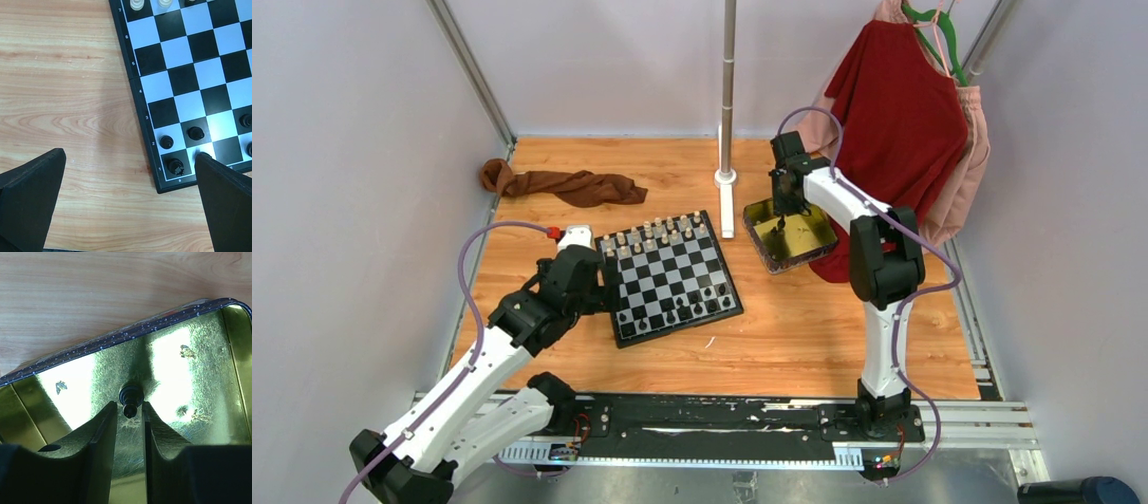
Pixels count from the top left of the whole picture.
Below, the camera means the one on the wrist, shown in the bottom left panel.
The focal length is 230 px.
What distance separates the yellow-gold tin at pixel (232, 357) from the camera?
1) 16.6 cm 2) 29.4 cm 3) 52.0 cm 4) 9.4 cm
1)
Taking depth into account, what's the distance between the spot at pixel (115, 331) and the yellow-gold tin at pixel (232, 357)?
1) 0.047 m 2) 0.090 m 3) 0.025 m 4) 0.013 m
2)
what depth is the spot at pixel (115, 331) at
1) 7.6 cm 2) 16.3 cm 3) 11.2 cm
2)
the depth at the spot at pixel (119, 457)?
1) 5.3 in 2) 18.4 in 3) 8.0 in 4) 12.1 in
3)
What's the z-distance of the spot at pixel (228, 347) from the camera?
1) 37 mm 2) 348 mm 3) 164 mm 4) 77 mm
3)
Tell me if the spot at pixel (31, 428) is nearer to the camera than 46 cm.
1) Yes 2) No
1)
